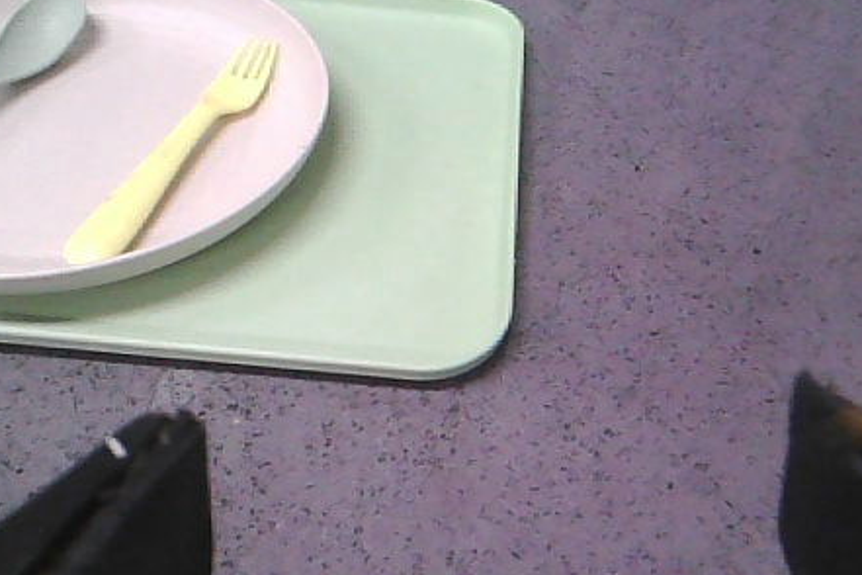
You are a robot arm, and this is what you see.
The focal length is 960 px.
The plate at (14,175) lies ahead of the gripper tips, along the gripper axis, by 30.2cm.
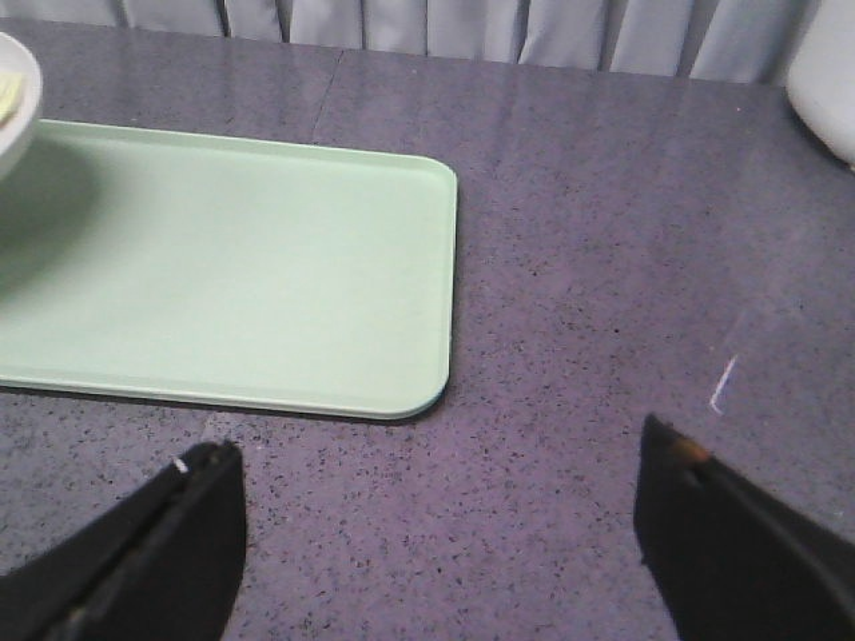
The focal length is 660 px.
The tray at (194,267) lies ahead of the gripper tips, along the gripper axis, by 31.4cm.
